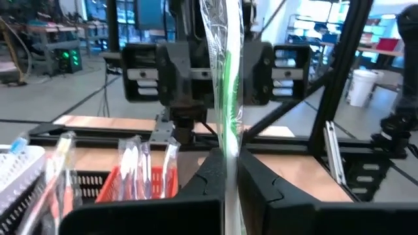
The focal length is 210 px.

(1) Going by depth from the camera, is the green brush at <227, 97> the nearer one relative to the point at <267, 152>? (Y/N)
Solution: Y
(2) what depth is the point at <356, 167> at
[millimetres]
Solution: 571 mm
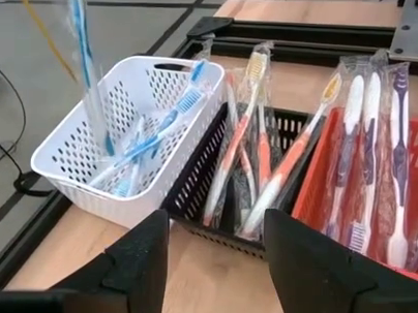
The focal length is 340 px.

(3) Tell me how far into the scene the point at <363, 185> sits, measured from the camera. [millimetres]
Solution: 297 mm
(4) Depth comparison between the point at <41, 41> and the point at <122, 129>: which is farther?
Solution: The point at <41, 41>
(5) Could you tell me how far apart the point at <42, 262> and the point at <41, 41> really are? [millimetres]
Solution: 2873 mm
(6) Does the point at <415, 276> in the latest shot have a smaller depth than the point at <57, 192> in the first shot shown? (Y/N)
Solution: Y
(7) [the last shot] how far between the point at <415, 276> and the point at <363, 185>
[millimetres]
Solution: 90 mm
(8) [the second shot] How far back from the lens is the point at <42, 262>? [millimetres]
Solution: 341 mm
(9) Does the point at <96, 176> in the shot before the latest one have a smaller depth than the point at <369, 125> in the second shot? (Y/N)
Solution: N
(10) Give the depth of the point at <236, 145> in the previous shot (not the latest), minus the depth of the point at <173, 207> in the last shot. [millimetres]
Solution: -199 mm
